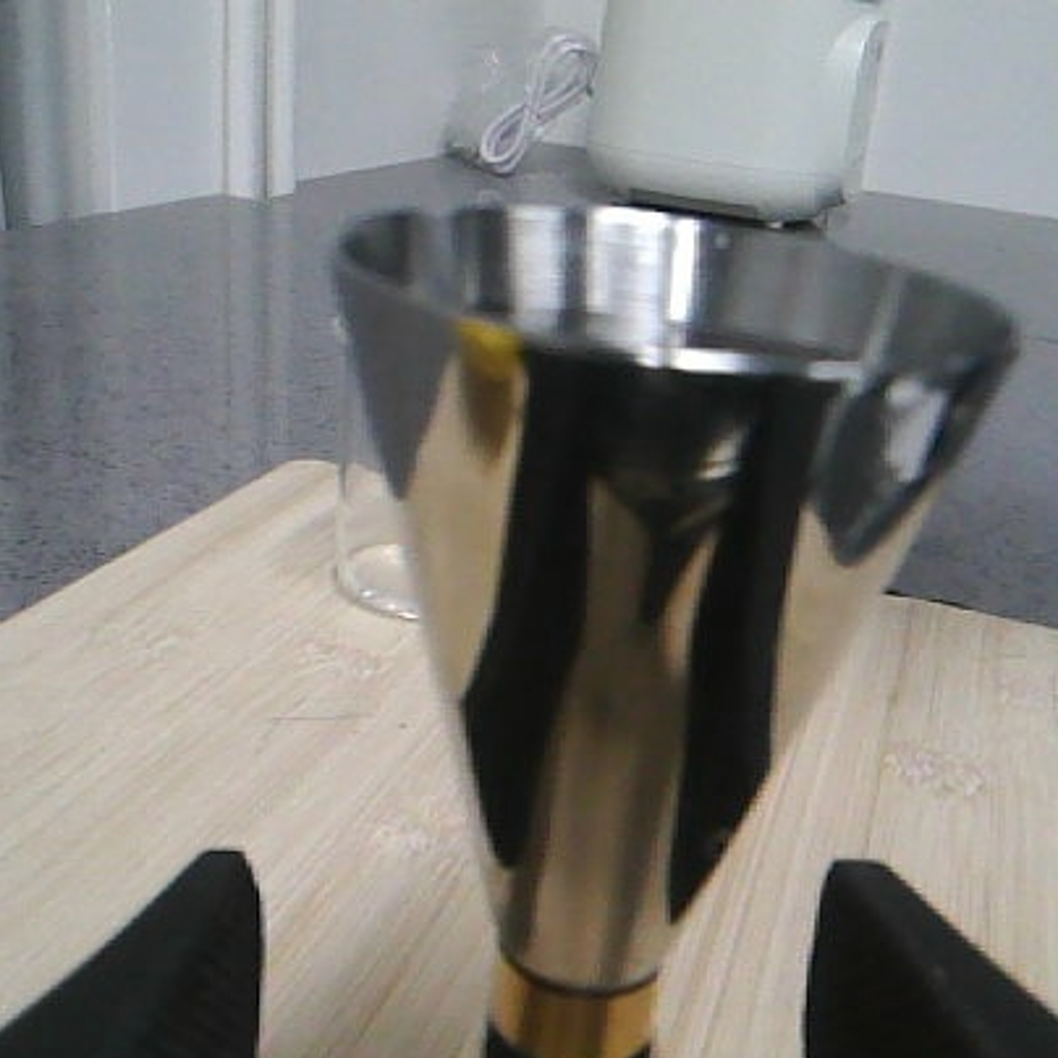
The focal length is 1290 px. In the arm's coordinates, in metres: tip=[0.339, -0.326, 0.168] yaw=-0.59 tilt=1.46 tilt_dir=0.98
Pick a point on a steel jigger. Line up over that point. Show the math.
Steel jigger: pixel (669, 438)
Where the gripper would land: (533, 1030)
Gap right in the picture ≈ 0.003 m
Gap up in the picture ≈ -0.024 m (as if seen from straight overhead; perspective puts the point's pixel above the landing spot)
Picture right, in the arm's axes = (cos(yaw), sin(yaw)) = (cos(-0.59), sin(-0.59)) = (0.831, -0.556)
Picture up, in the arm's axes = (-sin(yaw), cos(yaw)) = (0.556, 0.831)
Move = gap right × picture right + gap up × picture up = 0.003 × (0.831, -0.556) + (-0.024) × (0.556, 0.831) = (-0.011, -0.022) m
Target = tip + move = (0.339, -0.326) + (-0.011, -0.022) = (0.328, -0.348) m
Distance to move = √((-0.011)² + (-0.022)²) = 0.025 m
Already lined up (within 0.02 m)? 0.025 ≥ 0.02, so no
